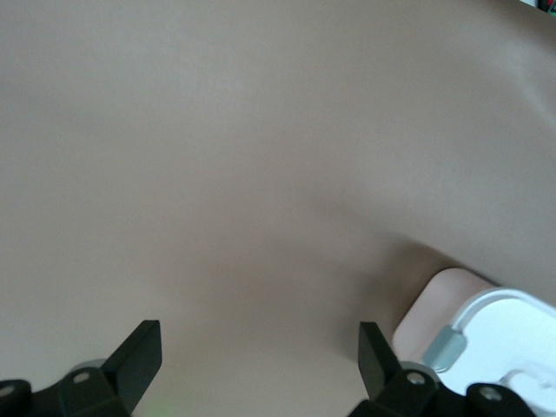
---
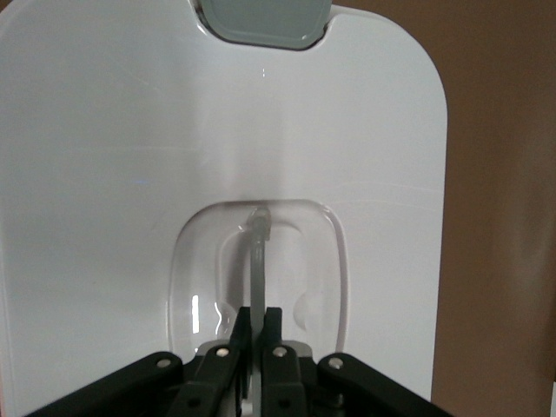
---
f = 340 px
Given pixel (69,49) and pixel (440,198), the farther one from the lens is pixel (440,198).
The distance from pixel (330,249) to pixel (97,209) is 5 in.
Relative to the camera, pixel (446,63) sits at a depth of 15 in.
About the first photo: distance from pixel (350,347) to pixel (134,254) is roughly 17 in
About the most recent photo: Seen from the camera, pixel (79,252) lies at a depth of 6 in.
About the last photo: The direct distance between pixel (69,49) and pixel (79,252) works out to 3 in.
